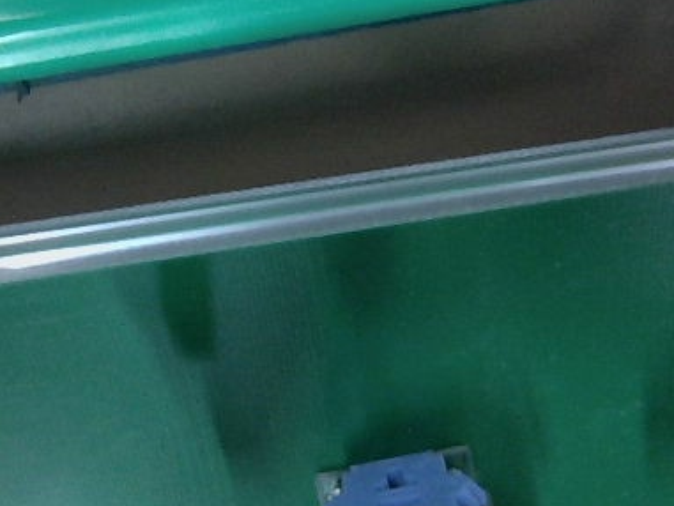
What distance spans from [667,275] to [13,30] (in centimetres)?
14.1

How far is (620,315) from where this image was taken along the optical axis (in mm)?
153

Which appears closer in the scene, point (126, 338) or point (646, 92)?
point (126, 338)

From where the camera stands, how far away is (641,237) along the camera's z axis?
0.148m

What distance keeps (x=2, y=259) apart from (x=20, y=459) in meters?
0.041

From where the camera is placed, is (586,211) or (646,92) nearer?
(586,211)

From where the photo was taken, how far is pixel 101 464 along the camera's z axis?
16.0 cm

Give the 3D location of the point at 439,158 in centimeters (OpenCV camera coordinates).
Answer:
(2.6, -2.4, 21.1)

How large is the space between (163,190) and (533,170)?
10.2 cm

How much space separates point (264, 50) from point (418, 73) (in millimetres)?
38

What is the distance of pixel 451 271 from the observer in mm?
149

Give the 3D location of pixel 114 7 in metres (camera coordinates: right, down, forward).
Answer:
(-0.047, -0.052, 0.174)

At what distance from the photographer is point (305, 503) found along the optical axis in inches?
6.45

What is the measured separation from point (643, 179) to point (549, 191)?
0.054 ft

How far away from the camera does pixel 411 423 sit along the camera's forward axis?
0.521 feet

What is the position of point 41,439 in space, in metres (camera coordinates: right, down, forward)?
(-0.057, 0.036, 0.158)

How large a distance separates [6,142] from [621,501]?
0.165 metres

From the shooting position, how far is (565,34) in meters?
0.201

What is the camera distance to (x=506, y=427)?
160mm

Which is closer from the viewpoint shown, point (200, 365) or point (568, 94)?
point (200, 365)

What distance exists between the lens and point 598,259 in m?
0.149
